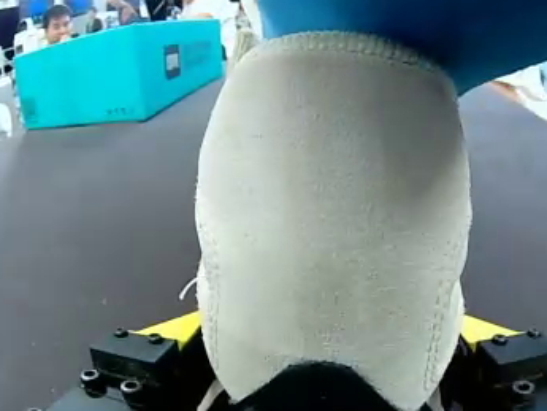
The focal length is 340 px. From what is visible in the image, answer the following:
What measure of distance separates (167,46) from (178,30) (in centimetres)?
4.9

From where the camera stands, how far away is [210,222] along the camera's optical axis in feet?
0.22

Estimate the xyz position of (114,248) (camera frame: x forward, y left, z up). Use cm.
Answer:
(20.6, 10.7, -2.9)

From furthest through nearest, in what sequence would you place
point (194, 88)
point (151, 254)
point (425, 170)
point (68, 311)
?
point (194, 88) → point (151, 254) → point (68, 311) → point (425, 170)

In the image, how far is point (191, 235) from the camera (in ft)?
0.71

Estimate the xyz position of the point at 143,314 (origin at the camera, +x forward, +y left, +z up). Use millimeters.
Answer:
(158, 68, -56)

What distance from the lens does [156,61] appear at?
1.488ft

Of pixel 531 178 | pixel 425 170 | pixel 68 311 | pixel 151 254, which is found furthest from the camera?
pixel 531 178

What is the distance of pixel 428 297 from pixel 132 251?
0.19 m

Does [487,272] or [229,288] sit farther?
[487,272]

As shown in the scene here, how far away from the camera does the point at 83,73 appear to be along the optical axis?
1.392ft

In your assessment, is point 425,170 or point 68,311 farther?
point 68,311

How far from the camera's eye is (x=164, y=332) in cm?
8.3

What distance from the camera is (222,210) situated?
65 millimetres

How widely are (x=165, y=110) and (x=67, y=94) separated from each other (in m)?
0.17

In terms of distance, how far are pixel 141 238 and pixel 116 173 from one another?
124mm

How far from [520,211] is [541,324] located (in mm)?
118

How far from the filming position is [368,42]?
0.185ft

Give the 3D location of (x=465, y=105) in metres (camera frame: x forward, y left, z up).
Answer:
(0.473, -0.314, 0.166)

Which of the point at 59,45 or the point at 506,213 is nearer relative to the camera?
the point at 506,213

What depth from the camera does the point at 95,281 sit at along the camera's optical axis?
179mm

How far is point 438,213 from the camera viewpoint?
5.7 cm

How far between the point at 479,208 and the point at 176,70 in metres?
0.50
